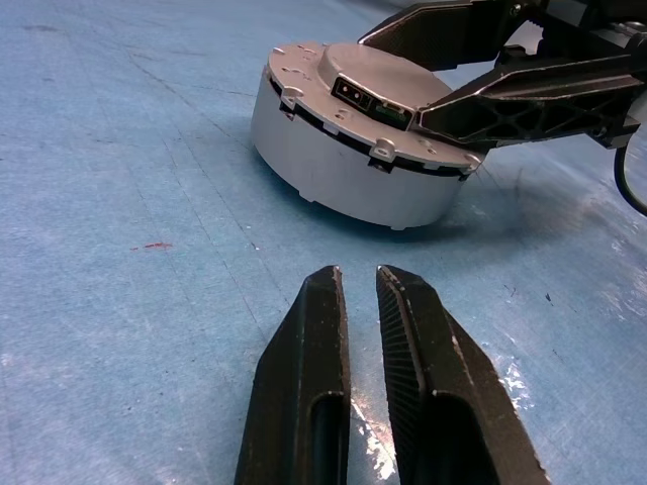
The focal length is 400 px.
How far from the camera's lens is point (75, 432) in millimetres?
79

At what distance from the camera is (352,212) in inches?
5.65

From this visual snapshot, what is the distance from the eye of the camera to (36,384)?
0.270 feet

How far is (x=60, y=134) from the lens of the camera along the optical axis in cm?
14.1

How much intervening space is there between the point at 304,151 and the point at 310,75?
35 millimetres

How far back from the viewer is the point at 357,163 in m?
0.131

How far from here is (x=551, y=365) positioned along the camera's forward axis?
0.136 meters

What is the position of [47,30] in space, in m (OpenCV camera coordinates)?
(-0.134, -0.107, 0.193)

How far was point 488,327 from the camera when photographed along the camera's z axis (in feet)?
0.459

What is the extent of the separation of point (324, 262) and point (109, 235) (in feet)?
0.220

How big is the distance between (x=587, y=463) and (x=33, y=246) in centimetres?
16.5

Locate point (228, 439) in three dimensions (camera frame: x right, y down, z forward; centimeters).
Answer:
(-2.0, 4.2, 8.6)

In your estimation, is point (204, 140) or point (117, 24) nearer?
point (204, 140)

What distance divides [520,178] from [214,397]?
0.238 m

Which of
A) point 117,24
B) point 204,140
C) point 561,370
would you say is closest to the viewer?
point 561,370

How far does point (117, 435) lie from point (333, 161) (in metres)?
0.097

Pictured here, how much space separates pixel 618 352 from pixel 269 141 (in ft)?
0.522

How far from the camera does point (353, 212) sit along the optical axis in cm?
14.3

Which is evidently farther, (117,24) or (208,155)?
(117,24)

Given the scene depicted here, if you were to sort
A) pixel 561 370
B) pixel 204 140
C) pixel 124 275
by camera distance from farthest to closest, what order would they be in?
1. pixel 204 140
2. pixel 561 370
3. pixel 124 275

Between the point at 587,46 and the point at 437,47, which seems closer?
the point at 587,46

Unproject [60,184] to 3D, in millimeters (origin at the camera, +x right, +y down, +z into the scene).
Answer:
(-82, -20, 124)

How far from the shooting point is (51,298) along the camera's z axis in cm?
9.7
